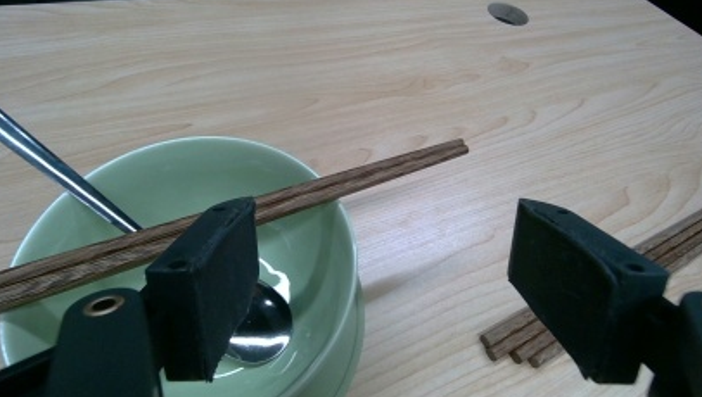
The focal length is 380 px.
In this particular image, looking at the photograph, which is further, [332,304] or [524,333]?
[524,333]

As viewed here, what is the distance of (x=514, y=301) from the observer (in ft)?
0.737

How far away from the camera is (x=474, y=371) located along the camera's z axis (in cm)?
19.7

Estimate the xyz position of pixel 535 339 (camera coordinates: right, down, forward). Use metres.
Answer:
(0.101, 0.078, 0.205)

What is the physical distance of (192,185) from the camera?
180 mm

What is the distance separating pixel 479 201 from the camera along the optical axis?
26.6 centimetres

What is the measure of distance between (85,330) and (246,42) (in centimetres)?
32.3

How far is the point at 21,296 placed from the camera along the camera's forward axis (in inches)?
4.48

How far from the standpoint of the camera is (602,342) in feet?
0.225

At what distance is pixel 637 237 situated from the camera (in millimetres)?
268

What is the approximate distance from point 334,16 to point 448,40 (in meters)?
0.119

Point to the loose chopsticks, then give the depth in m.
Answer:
(671, 240), 0.264 m

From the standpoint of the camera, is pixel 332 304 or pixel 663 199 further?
pixel 663 199

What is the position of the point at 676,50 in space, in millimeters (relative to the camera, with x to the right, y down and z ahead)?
(391, -178, 452)

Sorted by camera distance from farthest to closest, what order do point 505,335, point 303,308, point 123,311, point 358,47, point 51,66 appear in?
point 358,47 > point 51,66 > point 505,335 > point 303,308 > point 123,311

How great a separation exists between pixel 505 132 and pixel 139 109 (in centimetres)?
28.6

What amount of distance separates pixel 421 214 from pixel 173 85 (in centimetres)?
21.1

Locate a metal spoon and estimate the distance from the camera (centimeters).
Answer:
[260, 328], 16.6 centimeters

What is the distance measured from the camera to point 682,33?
0.483 meters
